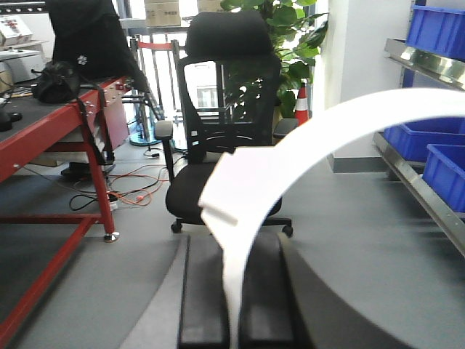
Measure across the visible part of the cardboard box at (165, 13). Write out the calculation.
Actual size ≈ 24.3 cm
Opposite edges: (146, 15), (179, 13)
Size in pixels = √((179 - 146)² + (15 - 13)²) = 33 px
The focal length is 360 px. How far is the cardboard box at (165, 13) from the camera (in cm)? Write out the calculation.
Distance from the camera = focal length × actual size / size in pixels = 360 × 24.3 / 33 = 265.1 cm
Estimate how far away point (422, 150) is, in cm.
174.2
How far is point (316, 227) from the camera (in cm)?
189.7
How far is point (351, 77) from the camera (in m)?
2.10
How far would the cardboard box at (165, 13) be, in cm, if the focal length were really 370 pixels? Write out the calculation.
Distance from the camera = focal length × actual size / size in pixels = 370 × 24.3 / 33 = 272.5 cm
